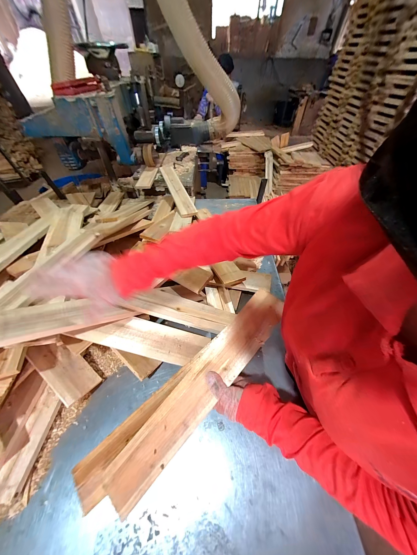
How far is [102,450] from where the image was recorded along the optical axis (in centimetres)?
35.5

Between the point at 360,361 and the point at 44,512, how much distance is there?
61.7cm

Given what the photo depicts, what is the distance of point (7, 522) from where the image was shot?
32.9 cm

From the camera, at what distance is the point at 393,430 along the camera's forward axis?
0.154 metres

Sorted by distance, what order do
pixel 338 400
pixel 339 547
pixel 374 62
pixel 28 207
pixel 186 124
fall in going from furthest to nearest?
pixel 374 62
pixel 186 124
pixel 28 207
pixel 339 547
pixel 338 400

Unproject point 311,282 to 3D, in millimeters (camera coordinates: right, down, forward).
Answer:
(134, 6, 228)

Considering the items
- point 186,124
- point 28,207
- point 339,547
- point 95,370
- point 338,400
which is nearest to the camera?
point 338,400

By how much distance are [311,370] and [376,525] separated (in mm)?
201

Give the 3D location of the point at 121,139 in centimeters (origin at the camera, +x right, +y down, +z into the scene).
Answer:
(-45.8, -73.1, 93.0)

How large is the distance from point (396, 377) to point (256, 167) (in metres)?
2.578

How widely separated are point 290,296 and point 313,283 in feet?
0.238

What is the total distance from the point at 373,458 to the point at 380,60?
272.2 centimetres

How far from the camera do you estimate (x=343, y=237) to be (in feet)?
0.619

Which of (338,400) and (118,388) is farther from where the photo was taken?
(118,388)

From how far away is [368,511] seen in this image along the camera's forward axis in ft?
0.724

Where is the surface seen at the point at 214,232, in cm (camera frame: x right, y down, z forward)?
(1.1, -8.2, 32.3)

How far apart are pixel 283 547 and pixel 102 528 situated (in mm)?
332

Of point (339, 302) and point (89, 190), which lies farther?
point (89, 190)

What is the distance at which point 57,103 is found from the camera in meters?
0.783

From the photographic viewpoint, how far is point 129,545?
315mm

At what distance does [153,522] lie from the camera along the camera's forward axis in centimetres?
33.3

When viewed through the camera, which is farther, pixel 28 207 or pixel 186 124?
pixel 186 124

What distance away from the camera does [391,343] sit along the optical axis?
0.145 metres
